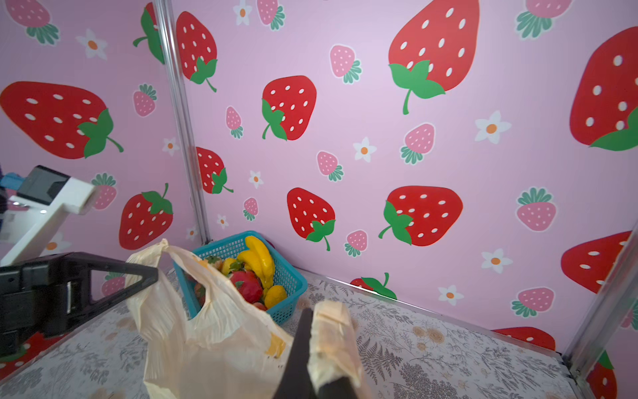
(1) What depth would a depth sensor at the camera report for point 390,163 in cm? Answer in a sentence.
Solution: Point 390,163 sits about 58.9 centimetres away.
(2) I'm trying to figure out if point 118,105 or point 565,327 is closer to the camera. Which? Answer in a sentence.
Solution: The closer one is point 565,327.
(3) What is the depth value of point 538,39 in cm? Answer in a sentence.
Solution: Point 538,39 sits about 41.0 centimetres away.
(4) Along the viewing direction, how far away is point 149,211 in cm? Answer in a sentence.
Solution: I'd estimate 75.8 centimetres.
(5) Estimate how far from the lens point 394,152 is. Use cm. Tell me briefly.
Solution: 57.6 centimetres.
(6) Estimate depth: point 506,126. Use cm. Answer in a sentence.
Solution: I'd say 46.8 centimetres.
